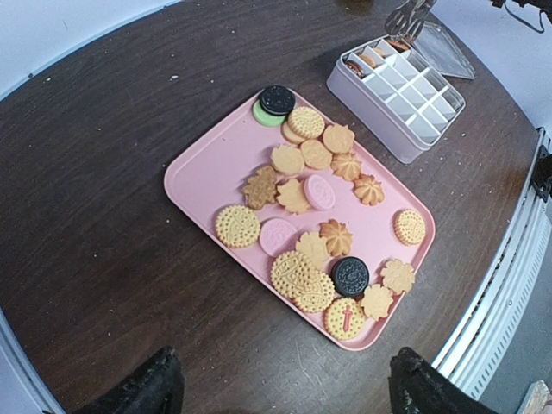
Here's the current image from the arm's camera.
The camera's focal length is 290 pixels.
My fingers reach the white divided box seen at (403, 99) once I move seventeen centimetres right, nine centimetres up and thirty-four centimetres forward.
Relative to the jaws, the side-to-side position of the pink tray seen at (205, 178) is nine centimetres left.
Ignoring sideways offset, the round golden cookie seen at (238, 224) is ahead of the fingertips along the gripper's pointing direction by twenty-one centimetres.
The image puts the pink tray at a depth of thirty-two centimetres.
